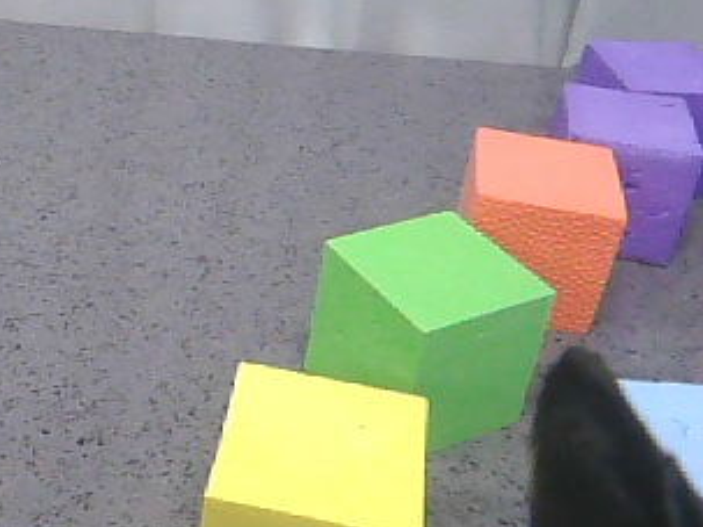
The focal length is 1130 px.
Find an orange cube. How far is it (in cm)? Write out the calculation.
Position in the image: (544, 198)
Opposite edges: (464, 215), (617, 245)
Span in the image = sqrt((617 - 464)**2 + (245 - 215)**2) = 156 px
True span ~ 6.1 cm
Depth = focal length * true span / span in the image = 1130 * 6.1 / 156 = 44.2 cm
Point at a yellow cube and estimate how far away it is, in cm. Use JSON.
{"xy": [312, 514], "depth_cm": 30.8}
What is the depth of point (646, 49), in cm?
59.3
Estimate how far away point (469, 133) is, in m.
0.635
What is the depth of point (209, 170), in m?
0.581
